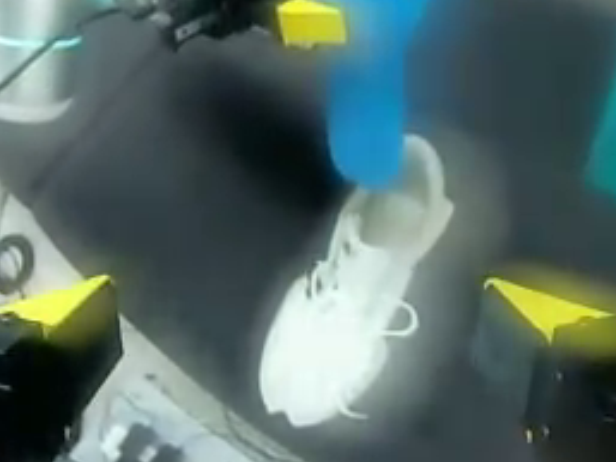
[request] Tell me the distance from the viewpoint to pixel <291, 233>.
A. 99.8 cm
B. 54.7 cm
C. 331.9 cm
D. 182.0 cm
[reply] B. 54.7 cm
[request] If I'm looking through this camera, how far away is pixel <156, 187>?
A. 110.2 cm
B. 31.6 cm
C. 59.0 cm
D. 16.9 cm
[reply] C. 59.0 cm
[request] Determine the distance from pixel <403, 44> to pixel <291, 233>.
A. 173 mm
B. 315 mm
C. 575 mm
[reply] B. 315 mm
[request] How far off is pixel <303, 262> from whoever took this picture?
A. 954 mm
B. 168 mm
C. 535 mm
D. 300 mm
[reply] C. 535 mm
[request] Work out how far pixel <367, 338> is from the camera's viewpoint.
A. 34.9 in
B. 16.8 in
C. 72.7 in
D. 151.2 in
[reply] B. 16.8 in
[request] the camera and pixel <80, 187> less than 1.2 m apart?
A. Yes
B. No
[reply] A. Yes
